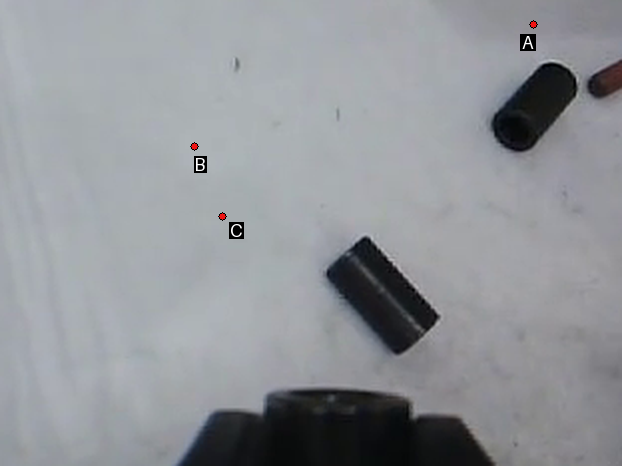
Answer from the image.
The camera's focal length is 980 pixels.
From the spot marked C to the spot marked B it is 24 millimeters.
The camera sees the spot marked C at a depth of 296 millimeters.
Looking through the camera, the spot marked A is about 385 millimeters away.
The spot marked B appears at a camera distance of 303 millimeters.
